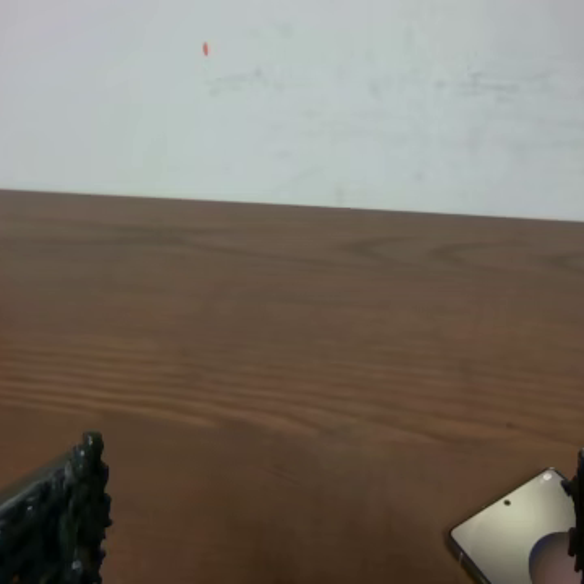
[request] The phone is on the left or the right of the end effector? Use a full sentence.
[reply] The lateral correction needed for the phone is to the right.
